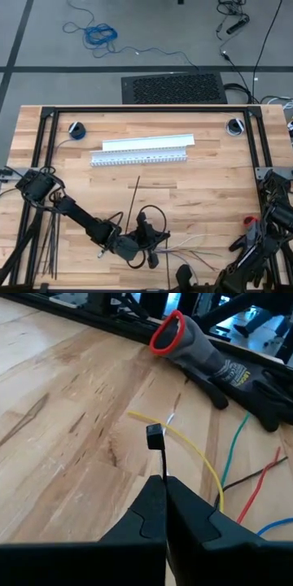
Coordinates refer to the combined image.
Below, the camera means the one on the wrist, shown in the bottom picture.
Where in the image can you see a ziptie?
[163, 465]

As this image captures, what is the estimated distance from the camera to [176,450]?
9.48 inches

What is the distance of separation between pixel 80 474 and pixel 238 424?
0.196 metres

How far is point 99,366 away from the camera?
0.337 metres

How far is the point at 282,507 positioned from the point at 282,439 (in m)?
0.112

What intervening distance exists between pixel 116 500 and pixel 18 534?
63mm

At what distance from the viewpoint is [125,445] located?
22.9cm

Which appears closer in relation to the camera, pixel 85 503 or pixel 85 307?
pixel 85 503

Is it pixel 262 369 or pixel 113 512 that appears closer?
pixel 113 512

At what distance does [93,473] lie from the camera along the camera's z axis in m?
0.195

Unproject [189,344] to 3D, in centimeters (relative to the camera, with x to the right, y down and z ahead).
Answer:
(5.6, -12.5, 34.6)

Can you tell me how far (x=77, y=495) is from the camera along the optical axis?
17.6cm

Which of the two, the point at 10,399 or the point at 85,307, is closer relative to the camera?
the point at 10,399

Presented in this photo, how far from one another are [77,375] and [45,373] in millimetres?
36

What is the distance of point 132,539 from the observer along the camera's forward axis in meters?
0.057

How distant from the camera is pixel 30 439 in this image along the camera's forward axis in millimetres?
206

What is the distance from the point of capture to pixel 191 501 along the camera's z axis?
0.258 ft

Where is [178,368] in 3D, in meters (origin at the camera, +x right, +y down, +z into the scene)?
(0.047, -0.105, 0.392)
